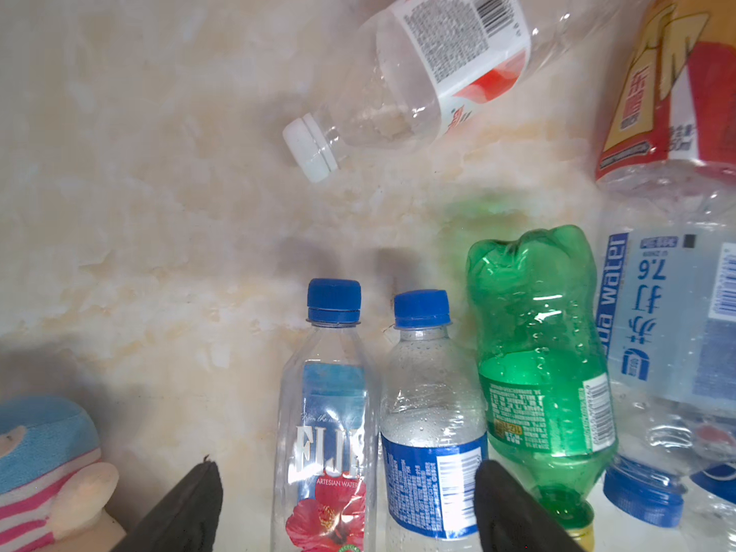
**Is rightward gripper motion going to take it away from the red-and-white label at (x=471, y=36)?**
no

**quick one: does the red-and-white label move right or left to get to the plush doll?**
left

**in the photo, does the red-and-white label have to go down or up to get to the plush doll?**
down

